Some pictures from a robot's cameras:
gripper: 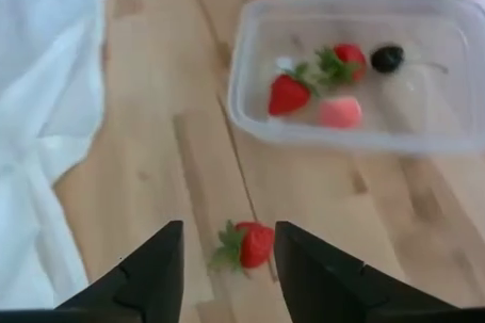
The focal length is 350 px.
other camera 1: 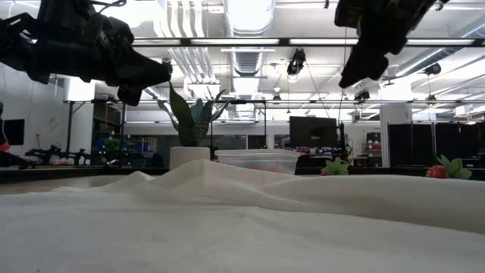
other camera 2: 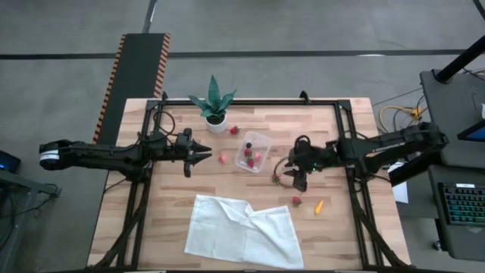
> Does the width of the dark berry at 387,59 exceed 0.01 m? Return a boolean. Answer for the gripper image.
True
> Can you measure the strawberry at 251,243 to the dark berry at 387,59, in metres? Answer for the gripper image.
0.184
